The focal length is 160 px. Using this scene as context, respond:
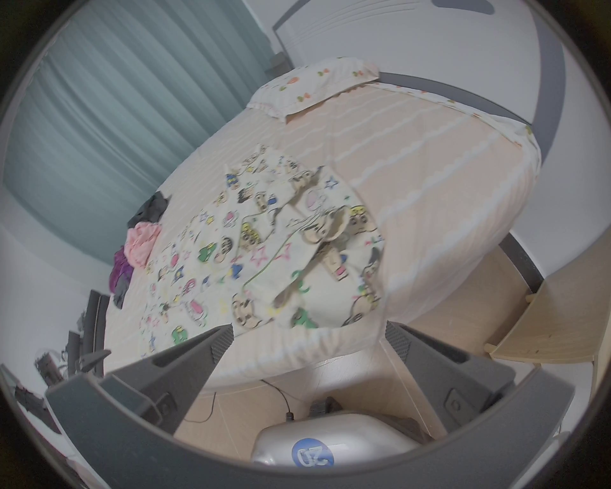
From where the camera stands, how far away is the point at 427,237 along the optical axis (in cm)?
16.6

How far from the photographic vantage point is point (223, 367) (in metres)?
0.196

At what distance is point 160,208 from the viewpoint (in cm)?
60.5

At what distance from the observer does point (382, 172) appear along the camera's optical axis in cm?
22.6

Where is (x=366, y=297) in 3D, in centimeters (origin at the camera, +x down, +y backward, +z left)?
(4.5, -13.2, -5.2)

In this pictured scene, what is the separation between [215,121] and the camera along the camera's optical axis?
3.716ft

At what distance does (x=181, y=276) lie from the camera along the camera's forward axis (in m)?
0.309

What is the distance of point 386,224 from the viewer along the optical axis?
0.620 ft

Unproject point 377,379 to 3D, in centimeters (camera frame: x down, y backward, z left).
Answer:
(44.1, -41.7, -23.6)

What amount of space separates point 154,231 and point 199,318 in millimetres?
531

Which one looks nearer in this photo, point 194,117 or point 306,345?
point 306,345

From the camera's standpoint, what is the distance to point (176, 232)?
0.430 meters

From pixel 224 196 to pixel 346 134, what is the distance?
306mm

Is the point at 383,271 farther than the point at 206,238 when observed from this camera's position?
No

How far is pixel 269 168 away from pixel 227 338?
32.6 centimetres

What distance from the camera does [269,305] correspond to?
6.29 inches

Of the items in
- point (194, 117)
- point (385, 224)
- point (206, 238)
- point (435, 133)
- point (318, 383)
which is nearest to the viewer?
point (385, 224)

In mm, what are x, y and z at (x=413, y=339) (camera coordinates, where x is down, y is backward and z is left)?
(44, -62, -51)

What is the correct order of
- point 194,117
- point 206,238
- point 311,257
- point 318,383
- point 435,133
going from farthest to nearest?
point 194,117, point 318,383, point 206,238, point 435,133, point 311,257

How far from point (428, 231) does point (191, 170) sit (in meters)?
1.011

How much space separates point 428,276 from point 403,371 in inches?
18.54

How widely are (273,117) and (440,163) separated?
23.67 inches

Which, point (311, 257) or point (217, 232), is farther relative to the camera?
point (217, 232)
